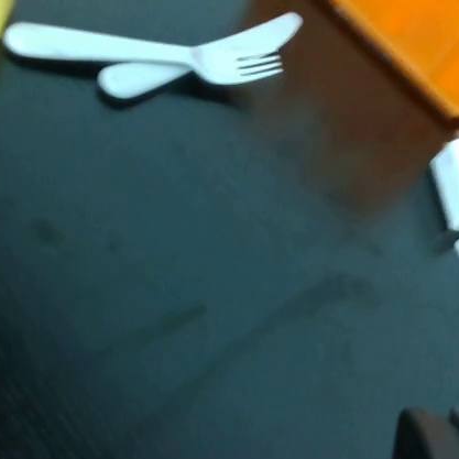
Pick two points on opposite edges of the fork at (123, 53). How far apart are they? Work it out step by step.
True size ≈ 17.6 cm
Edges: (3, 39), (280, 72)
Size in the image = √((280 - 3)² + (72 - 39)²) = 279 px
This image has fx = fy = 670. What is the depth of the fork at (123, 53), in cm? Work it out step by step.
Distance = focal length · true size / size in the image = 670 · 17.6 / 279 = 42.3 cm
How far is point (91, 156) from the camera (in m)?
0.352
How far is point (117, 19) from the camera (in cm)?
41.1
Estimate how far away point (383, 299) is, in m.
0.373
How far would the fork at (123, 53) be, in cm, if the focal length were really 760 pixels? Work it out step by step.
Distance = focal length · true size / size in the image = 760 · 17.6 / 279 = 47.9 cm
